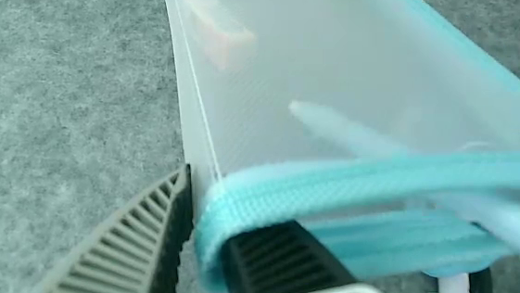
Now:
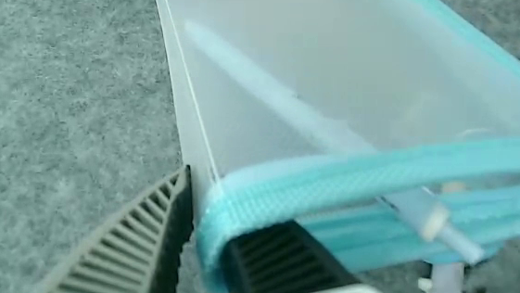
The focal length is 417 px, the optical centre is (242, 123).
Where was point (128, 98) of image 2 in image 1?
[129, 104]
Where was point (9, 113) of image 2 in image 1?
[12, 117]
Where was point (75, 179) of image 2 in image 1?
[76, 184]
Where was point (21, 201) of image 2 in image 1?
[22, 205]
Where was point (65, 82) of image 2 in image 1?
[67, 87]
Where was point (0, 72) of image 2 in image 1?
[3, 76]
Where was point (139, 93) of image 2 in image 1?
[140, 99]
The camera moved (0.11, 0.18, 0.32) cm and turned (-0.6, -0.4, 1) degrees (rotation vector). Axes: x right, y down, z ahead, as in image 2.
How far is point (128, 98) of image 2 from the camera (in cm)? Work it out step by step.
Match in image 1: (129, 104)
Lens distortion: small
With the camera's turn undone = (129, 104) rotated by (0.6, 0.4, -1) degrees = (132, 102)
Shift in x = 132 - 128 = 4 px, too small to triangulate
Depth by eye ~ 21.2 cm
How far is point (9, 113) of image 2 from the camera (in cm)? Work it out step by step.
Match in image 1: (12, 117)
Lens distortion: small
With the camera's turn undone = (12, 117) rotated by (0.6, 0.4, -1) degrees = (16, 117)
Shift in x = 16 - 9 = 7 px, too small to triangulate
Depth by eye ~ 20.4 cm
